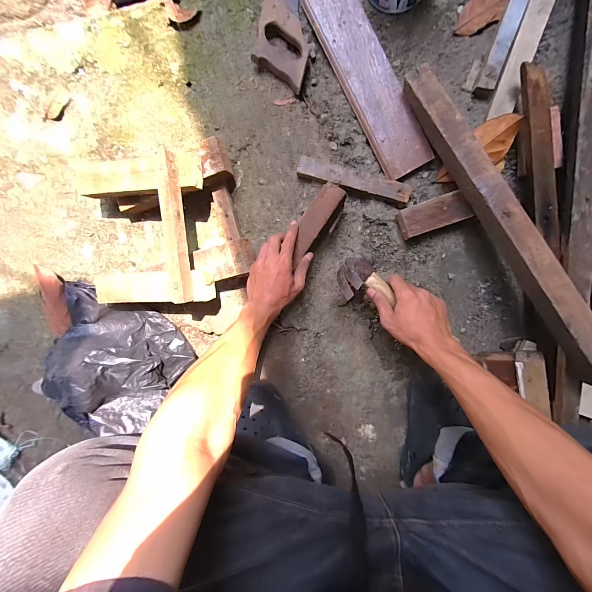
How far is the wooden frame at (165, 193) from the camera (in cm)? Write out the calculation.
Edge pixels: (94, 281), (251, 251)
Real size ≈ 28.6 cm
Size in pixels = √((251 - 94)² + (281 - 251)²) = 160 px
Focal length ≈ 290 px
Depth = focal length × real size / size in pixels = 290 × 28.6 / 160 = 51.8 cm
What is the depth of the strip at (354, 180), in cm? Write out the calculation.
Edge pixels: (297, 165), (410, 196)
Real size ≈ 21.2 cm
Size in pixels = √((410 - 297)² + (196 - 165)²) = 117 px
Depth = focal length × real size / size in pixels = 290 × 21.2 / 117 = 52.5 cm
